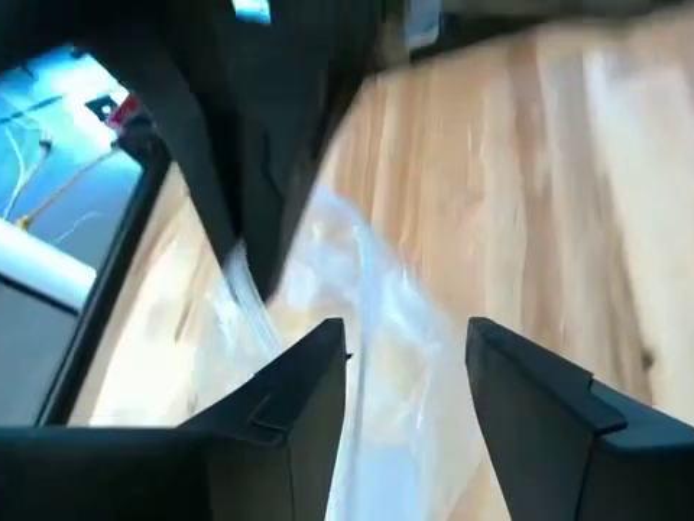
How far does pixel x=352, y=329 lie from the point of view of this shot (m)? approximately 0.329m
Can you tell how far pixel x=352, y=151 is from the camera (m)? approximately 0.428m
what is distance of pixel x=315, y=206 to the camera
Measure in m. approximately 0.413m
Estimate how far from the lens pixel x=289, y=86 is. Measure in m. approximately 0.107m
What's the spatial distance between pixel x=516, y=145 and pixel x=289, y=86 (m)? approximately 0.280m
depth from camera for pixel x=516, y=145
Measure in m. approximately 0.346m
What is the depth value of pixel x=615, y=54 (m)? approximately 0.347m
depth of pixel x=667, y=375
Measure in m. approximately 0.231m
